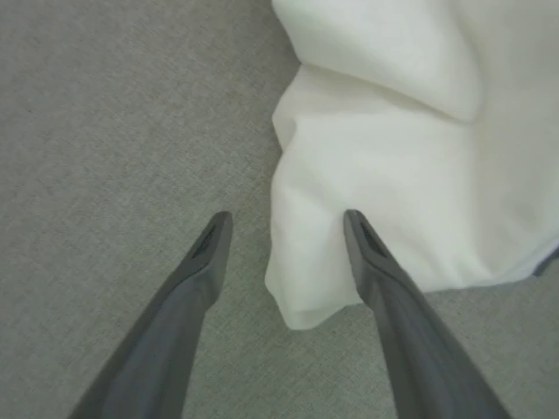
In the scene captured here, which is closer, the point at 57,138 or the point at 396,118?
the point at 396,118

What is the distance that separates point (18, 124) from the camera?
0.149 metres

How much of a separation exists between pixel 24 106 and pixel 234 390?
0.625 feet

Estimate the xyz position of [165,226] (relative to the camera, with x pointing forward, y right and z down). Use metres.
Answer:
(0.144, -0.058, 0.008)

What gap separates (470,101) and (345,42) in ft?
0.190

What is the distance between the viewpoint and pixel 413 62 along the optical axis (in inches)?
4.32

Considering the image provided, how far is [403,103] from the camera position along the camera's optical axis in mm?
119

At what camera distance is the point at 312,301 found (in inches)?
4.88

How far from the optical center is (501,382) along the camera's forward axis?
0.154 meters

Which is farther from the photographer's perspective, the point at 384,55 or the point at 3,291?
the point at 3,291

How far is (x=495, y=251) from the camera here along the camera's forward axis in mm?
106

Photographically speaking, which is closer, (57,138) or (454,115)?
(454,115)

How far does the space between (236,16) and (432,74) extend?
0.318 feet

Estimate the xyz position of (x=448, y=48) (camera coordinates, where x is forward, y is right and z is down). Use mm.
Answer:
(111, 68, -65)

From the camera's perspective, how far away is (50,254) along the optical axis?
0.149 metres

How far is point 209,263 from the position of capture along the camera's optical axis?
84 millimetres

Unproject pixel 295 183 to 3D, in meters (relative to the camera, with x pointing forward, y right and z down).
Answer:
(0.118, 0.006, -0.011)

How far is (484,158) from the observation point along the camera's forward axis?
114 millimetres

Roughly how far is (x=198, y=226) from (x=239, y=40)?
95 millimetres

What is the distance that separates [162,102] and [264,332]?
0.128 meters
